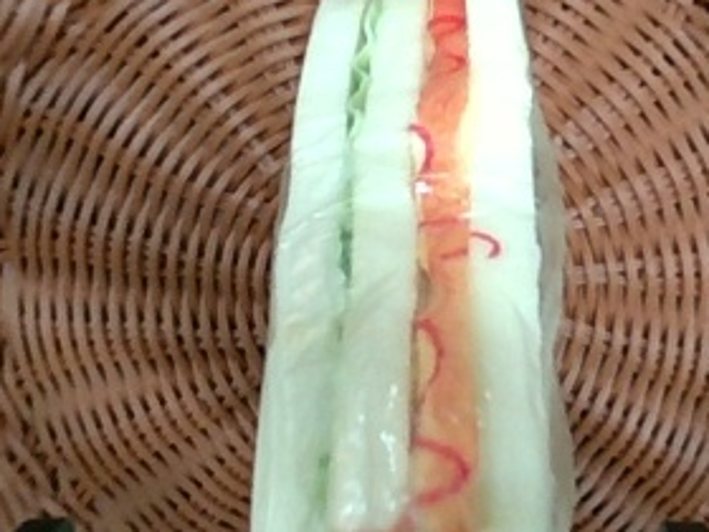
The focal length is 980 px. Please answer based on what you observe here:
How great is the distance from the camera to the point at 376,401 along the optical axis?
15.5cm

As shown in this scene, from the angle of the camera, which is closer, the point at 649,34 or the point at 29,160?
the point at 649,34

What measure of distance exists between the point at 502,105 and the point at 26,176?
0.484ft

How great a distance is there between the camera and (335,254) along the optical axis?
6.70 inches

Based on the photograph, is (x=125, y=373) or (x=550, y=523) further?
(x=125, y=373)

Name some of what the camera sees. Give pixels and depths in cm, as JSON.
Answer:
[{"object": "sandwich", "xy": [408, 320], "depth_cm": 16.1}]

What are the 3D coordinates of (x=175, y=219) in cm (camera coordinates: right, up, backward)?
(-4.7, 1.3, -26.9)

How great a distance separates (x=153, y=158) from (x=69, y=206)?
0.026 m

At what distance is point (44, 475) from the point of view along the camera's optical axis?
28.2cm

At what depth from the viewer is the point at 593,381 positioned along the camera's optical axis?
0.259 meters

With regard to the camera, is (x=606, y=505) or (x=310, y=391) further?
(x=606, y=505)

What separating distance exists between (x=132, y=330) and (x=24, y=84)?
2.81 inches

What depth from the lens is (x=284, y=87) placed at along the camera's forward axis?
0.855 ft

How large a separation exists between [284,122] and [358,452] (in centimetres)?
12.8

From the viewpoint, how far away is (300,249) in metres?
0.175

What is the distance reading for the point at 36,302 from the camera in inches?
10.88

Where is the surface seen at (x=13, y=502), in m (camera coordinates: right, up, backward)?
(-0.091, -0.063, -0.276)

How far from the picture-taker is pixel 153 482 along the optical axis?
0.280 m
